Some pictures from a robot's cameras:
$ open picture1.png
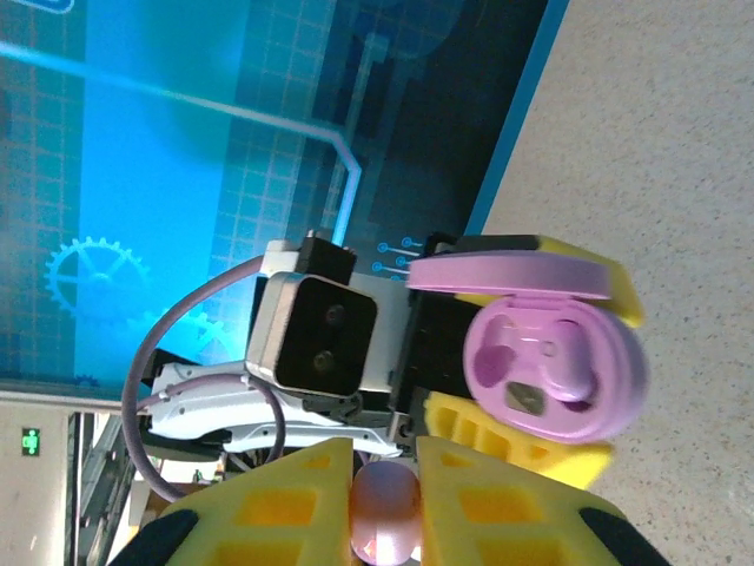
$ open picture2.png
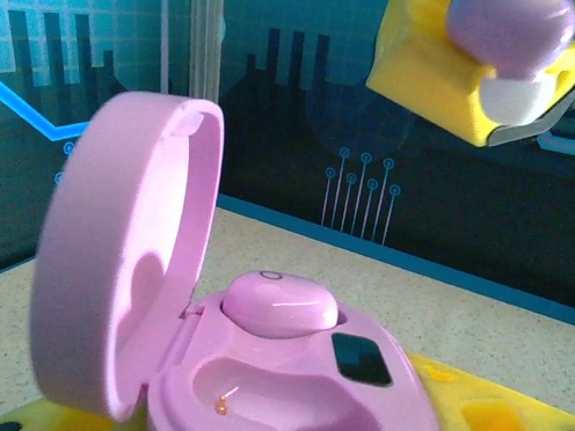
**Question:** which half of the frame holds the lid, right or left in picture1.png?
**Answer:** Right.

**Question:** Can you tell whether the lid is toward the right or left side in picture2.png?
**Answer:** Left.

